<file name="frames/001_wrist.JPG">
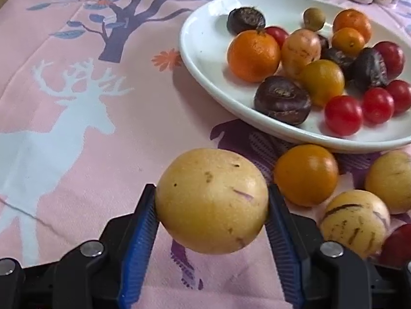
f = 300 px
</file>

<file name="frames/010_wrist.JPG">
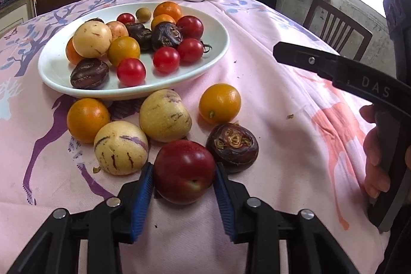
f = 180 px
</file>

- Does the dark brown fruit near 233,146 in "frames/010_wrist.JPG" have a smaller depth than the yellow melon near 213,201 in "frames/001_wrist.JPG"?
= no
